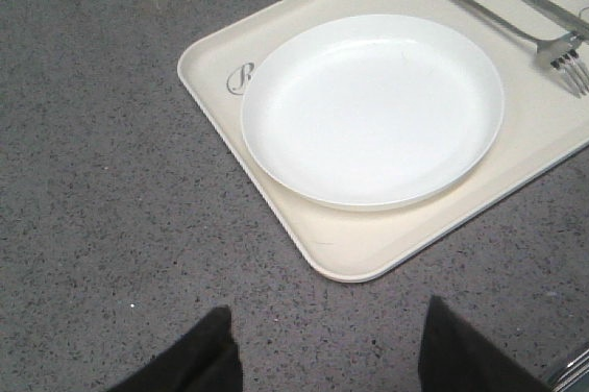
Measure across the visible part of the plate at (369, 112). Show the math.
Real size ≈ 18.3 cm
Edges: (241, 112), (502, 112)
Apparent size = 502 - 241 = 261 px
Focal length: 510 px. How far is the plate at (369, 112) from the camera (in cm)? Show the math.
Distance = focal length * real size / apparent size = 510 * 18.3 / 261 = 35.8 cm
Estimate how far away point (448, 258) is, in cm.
31.0
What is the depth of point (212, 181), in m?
0.363
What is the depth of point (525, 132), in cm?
35.2
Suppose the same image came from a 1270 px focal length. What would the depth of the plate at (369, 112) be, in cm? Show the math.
Distance = focal length * real size / apparent size = 1270 * 18.3 / 261 = 89.0 cm
